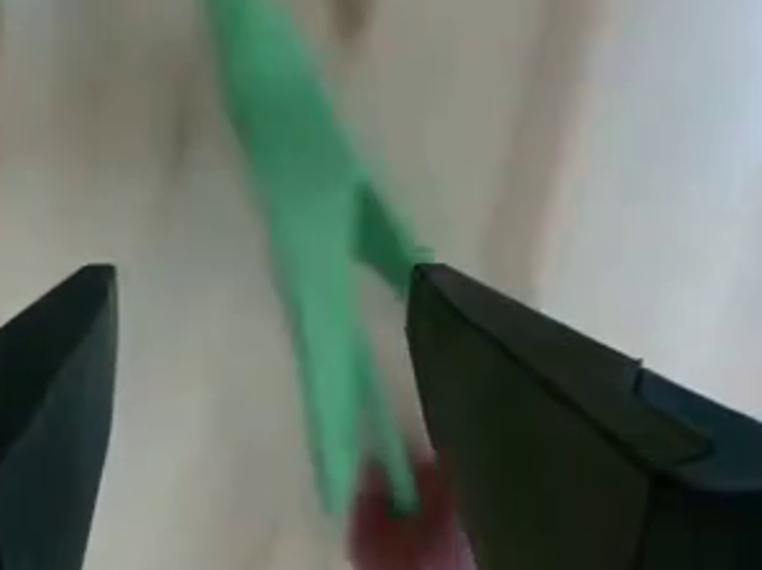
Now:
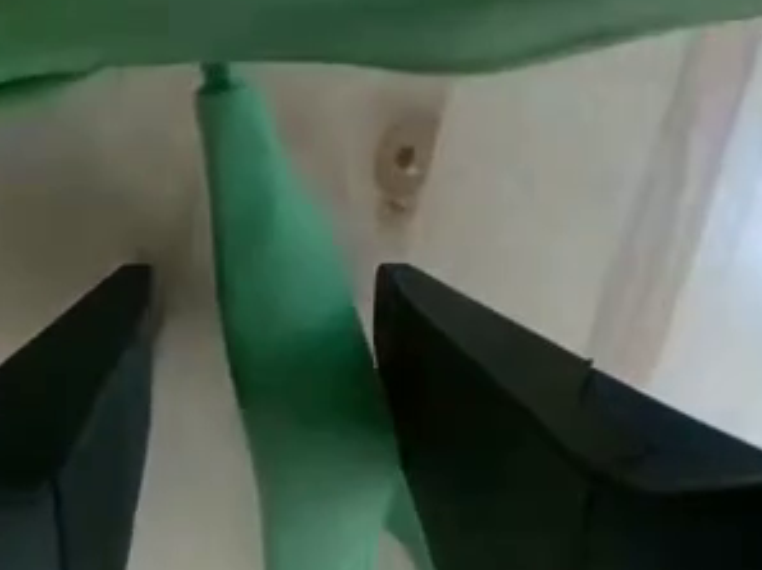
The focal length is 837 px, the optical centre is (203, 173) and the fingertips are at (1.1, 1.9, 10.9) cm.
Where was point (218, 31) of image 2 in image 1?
out of view
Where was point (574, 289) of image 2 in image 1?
[502, 84]
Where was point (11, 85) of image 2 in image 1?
out of view
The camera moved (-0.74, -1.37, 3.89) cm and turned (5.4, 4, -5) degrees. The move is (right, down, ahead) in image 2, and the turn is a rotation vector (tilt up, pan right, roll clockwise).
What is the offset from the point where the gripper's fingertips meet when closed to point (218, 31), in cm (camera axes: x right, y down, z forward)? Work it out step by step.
Match in image 1: out of view, so can't triangulate
Depth by eye ≈ 9.1 cm
Right of the camera = (x - centre x) · depth / focal length = (218 - 203) · 9.1 / 837 = 0.2 cm
Down from the camera = (y - centre y) · depth / focal length = (31 - 173) · 9.1 / 837 = -1.5 cm
Offset = (right, down, depth) - fingertips = (0.2, -1.5, 9.1) - (1.1, 1.9, 10.9) = (-0.9, -3.4, -1.8) cm
Is that point where the fingertips would close? no
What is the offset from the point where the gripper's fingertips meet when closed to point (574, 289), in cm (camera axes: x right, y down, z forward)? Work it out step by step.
Match in image 1: (502, 84)
Lens distortion: small
With the camera's turn undone = (502, 84) rotated by (-5.4, -4, 5) degrees = (440, 187)
Disparity in x = 440 - 574 = -134 px
Pixels from centre = 440 - 203 = 237 px
Depth = (focal length · move right - pixels from centre · move ahead) / disparity = (837 · (-0.74) - 237 · 3.89) / (-134) = (-619.38 - 921.93) / (-134) = -1541.31 / (-134) = 11.5 cm
Right of the camera = (x - centre x) · depth / focal length = (574 - 203) · 11.5 / 837 = 5.1 cm
Down from the camera = (y - centre y) · depth / focal length = (289 - 173) · 11.5 / 837 = 1.6 cm
Offset = (right, down, depth) - fingertips = (5.1, 1.6, 11.5) - (1.1, 1.9, 10.9) = (4.0, -0.3, 0.6) cm
Is that point where the fingertips would close? maybe
